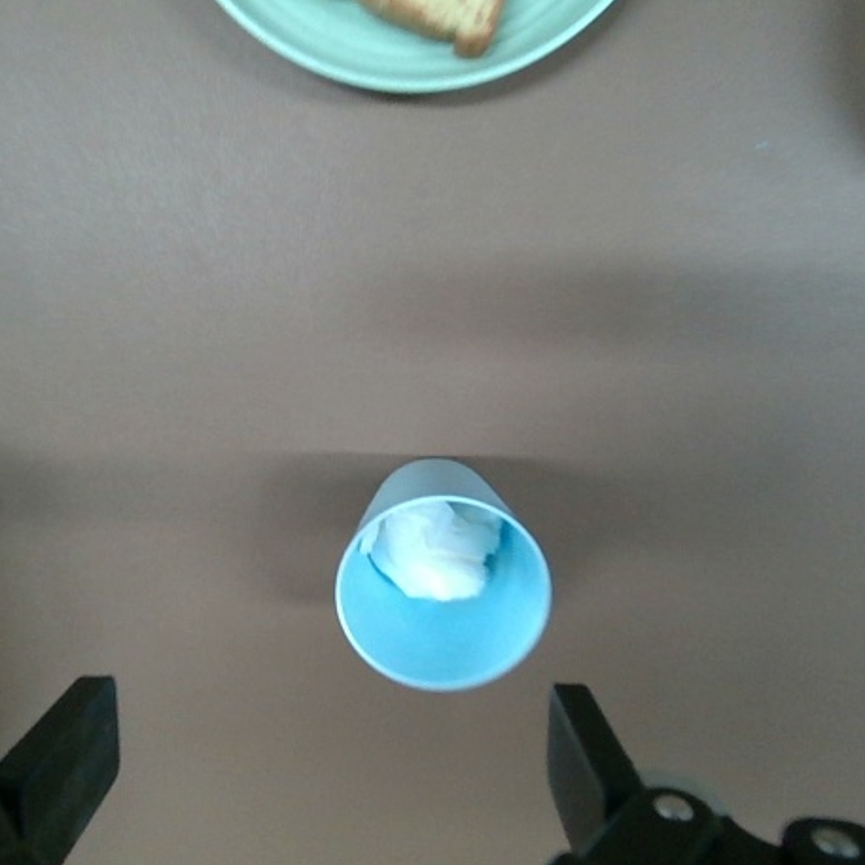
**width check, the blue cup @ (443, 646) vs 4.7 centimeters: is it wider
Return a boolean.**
True

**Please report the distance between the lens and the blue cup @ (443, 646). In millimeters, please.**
~294 millimeters.

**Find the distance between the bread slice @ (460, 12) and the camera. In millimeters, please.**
~272 millimeters.

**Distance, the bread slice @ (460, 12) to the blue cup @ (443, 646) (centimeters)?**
~24 centimeters.

